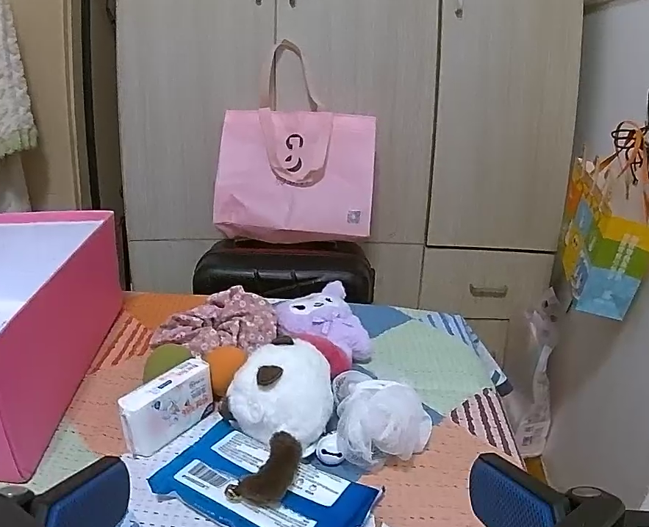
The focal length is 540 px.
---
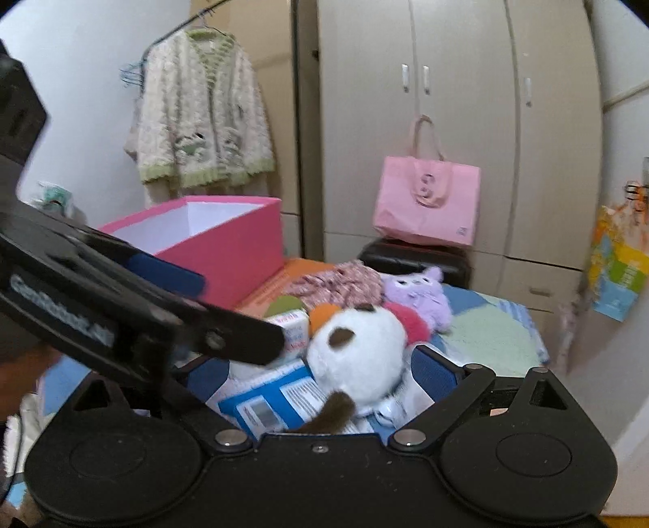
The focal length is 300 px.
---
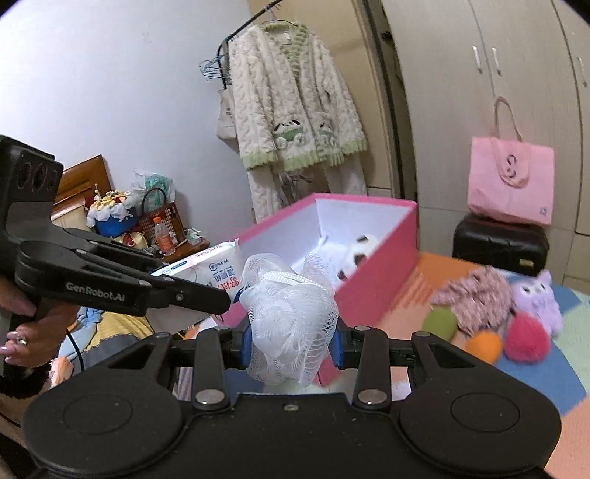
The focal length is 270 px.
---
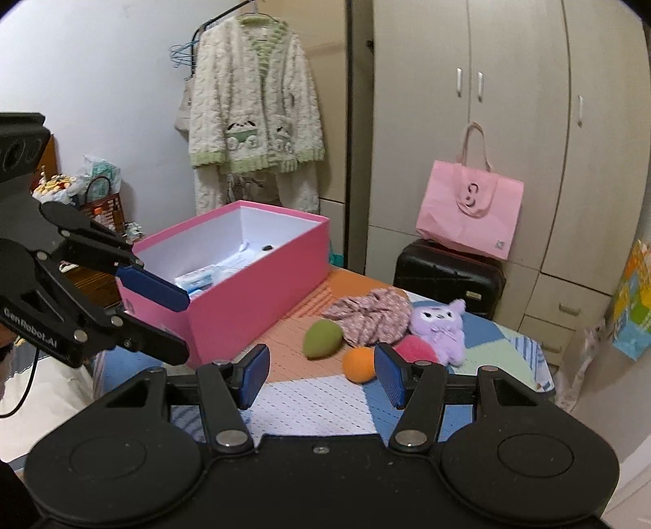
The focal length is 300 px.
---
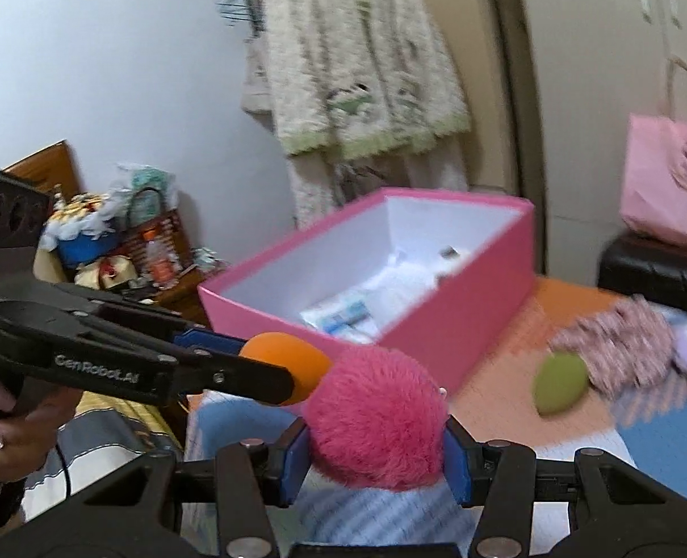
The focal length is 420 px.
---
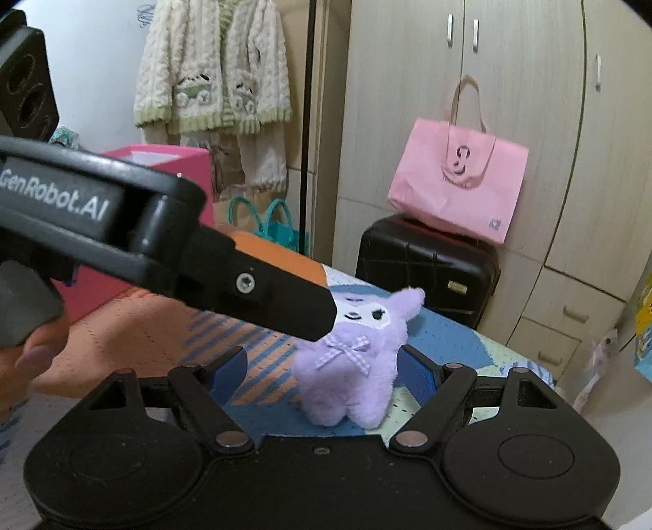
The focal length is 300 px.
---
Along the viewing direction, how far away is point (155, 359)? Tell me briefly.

Point (155, 359) is at a depth of 19.3 centimeters.

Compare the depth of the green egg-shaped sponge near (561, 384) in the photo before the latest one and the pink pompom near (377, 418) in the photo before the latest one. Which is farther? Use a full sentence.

For the green egg-shaped sponge near (561, 384) in the photo before the latest one versus the pink pompom near (377, 418) in the photo before the latest one, the deeper object is the green egg-shaped sponge.

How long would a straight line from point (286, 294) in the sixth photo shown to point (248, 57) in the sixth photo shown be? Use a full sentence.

A straight line from point (286, 294) in the sixth photo shown to point (248, 57) in the sixth photo shown would be 111.9 centimeters long.

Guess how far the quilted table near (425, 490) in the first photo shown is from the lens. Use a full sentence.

The depth of the quilted table near (425, 490) in the first photo shown is 34.2 centimeters.

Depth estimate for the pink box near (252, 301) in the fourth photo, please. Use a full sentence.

The pink box near (252, 301) in the fourth photo sits 36.7 centimeters from the camera.

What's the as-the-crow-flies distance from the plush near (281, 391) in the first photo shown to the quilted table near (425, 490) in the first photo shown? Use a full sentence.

Between the plush near (281, 391) in the first photo shown and the quilted table near (425, 490) in the first photo shown, the distance is 11.8 centimeters.

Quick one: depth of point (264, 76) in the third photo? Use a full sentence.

The estimated depth of point (264, 76) in the third photo from the camera is 86.4 centimeters.

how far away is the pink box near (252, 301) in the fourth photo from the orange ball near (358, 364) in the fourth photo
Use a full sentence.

The segment joining the orange ball near (358, 364) in the fourth photo and the pink box near (252, 301) in the fourth photo has a length of 14.8 centimeters.

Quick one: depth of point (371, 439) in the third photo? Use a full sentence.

Point (371, 439) in the third photo lies at roughly 4.4 centimeters from the camera.

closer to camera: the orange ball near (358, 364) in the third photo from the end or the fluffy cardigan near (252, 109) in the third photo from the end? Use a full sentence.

The orange ball near (358, 364) in the third photo from the end and the fluffy cardigan near (252, 109) in the third photo from the end differ in depth, and the closer of them is the orange ball.

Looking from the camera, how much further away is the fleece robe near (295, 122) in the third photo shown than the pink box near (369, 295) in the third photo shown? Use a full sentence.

The fleece robe near (295, 122) in the third photo shown sits deeper in the scene than the pink box near (369, 295) in the third photo shown, by 65.8 centimeters.

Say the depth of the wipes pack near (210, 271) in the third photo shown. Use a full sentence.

The z-distance from the camera to the wipes pack near (210, 271) in the third photo shown is 20.1 centimeters.

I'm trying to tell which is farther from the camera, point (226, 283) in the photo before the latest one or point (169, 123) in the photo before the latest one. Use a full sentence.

Comparing point (169, 123) in the photo before the latest one and point (226, 283) in the photo before the latest one, the more distant object is point (169, 123) in the photo before the latest one.

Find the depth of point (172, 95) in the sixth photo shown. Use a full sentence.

Point (172, 95) in the sixth photo shown is at a depth of 72.9 centimeters.

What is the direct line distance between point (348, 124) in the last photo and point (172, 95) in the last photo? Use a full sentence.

The direct distance between point (348, 124) in the last photo and point (172, 95) in the last photo works out to 56.8 centimeters.

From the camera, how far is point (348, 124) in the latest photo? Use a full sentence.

Point (348, 124) in the latest photo is at a depth of 86.5 centimeters.

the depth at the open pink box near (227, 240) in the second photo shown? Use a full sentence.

The estimated depth of the open pink box near (227, 240) in the second photo shown from the camera is 33.7 centimeters.

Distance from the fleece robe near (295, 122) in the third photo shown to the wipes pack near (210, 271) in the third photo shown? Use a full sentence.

The real-world distance between the wipes pack near (210, 271) in the third photo shown and the fleece robe near (295, 122) in the third photo shown is approximately 92.4 centimeters.

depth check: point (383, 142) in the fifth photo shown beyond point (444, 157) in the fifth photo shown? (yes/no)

No.

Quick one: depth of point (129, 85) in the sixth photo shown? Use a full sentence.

The estimated depth of point (129, 85) in the sixth photo shown from the camera is 102.2 centimeters.

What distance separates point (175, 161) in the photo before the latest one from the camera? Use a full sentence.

Measured from the camera, point (175, 161) in the photo before the latest one is 142.0 centimeters away.

